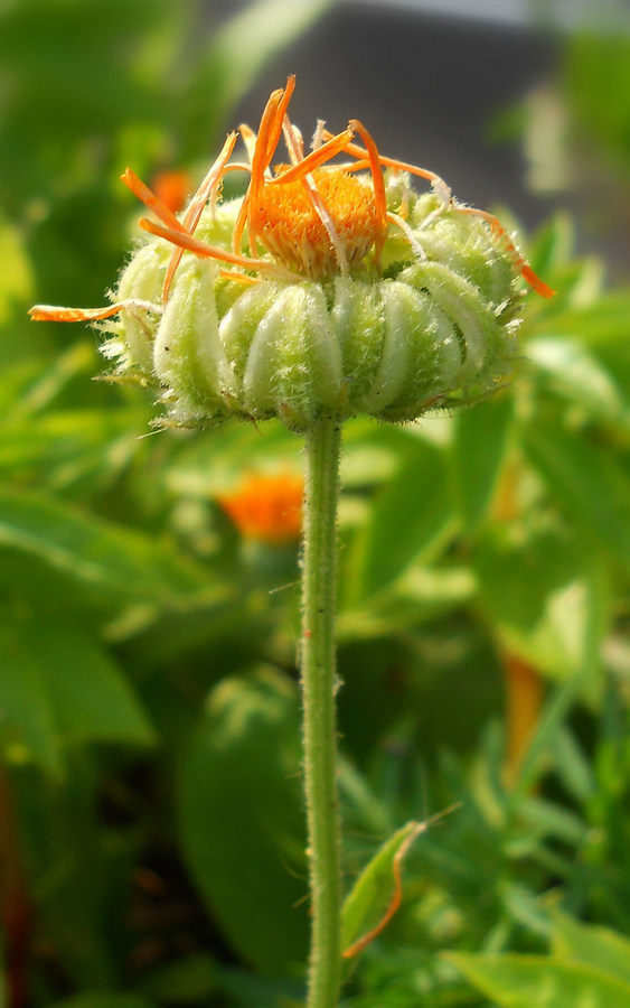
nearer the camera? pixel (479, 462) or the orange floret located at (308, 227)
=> the orange floret located at (308, 227)
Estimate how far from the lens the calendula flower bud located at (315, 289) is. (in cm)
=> 10.4 centimetres
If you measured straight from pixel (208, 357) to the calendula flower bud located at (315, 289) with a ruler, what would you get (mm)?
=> 8 millimetres
